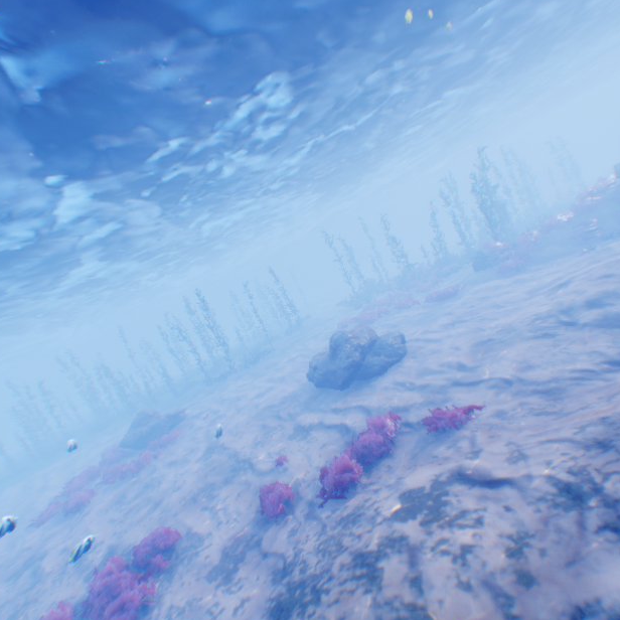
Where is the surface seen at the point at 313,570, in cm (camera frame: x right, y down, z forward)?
(6, 464, 570)

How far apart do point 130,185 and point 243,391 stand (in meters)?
14.0

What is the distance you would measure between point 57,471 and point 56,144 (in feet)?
79.9

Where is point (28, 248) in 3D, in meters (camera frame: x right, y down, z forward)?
(-14.42, -3.16, 16.42)

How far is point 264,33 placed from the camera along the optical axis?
980 cm

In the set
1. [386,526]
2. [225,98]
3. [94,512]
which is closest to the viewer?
[386,526]

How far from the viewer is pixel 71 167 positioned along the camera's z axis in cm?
1176

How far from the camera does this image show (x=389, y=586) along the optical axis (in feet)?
13.9

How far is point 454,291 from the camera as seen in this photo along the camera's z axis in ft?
70.9

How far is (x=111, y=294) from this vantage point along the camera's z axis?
37821 mm

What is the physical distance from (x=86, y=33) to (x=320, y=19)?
685cm

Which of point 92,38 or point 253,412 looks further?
point 253,412

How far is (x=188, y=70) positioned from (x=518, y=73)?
29028mm

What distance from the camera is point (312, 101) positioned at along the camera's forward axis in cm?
1516

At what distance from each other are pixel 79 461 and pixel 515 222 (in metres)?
44.0

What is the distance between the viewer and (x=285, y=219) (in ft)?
140

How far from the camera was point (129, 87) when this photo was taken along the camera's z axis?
939 cm

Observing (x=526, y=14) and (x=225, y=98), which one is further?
(x=526, y=14)

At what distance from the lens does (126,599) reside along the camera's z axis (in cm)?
779

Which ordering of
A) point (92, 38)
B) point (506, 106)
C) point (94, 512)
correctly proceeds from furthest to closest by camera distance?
point (506, 106) → point (94, 512) → point (92, 38)

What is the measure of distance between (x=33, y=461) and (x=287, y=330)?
28.1 metres

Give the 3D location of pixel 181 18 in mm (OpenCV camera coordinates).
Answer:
(-3212, -7273, 8077)

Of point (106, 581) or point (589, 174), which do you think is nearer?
point (106, 581)
